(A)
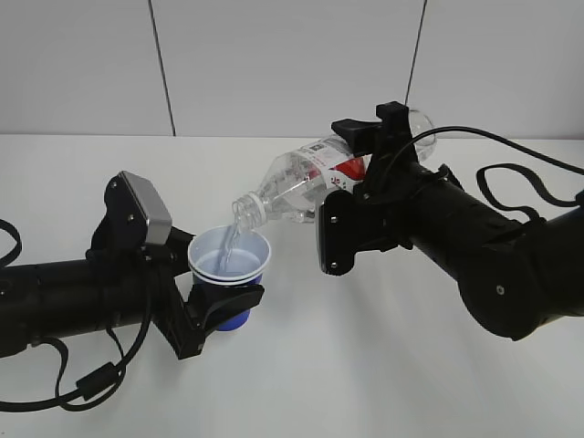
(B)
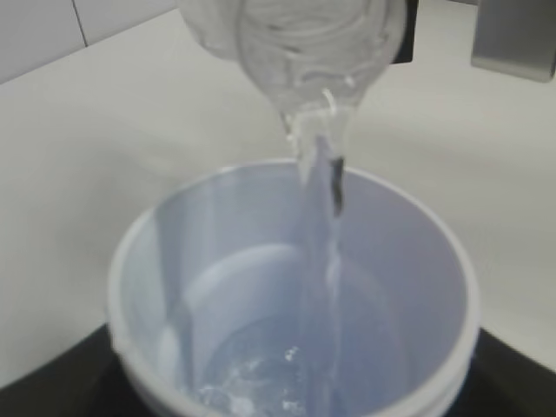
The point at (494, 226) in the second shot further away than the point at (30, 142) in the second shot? no
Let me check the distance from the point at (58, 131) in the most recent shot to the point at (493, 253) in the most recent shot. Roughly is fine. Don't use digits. thirty-five centimetres
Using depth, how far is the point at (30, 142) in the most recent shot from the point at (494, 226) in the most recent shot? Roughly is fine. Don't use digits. thirty-six centimetres
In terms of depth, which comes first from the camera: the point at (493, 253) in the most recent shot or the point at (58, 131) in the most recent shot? the point at (493, 253) in the most recent shot
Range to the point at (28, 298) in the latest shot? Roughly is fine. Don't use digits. twenty-four centimetres
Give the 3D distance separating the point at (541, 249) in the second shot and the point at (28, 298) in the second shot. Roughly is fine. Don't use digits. thirty-one centimetres
